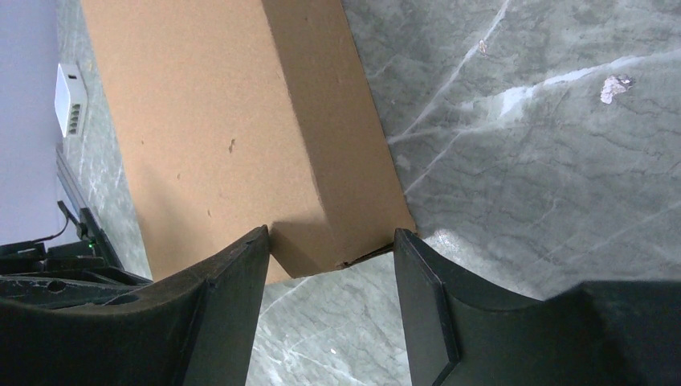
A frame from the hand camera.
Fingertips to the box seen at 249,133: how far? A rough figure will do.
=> From the fingertips, the distance to the box seen at 249,133 comes to 0.06 meters.
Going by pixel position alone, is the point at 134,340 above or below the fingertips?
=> In the photo, the point at 134,340 is below the fingertips.
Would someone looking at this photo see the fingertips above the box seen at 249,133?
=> No.
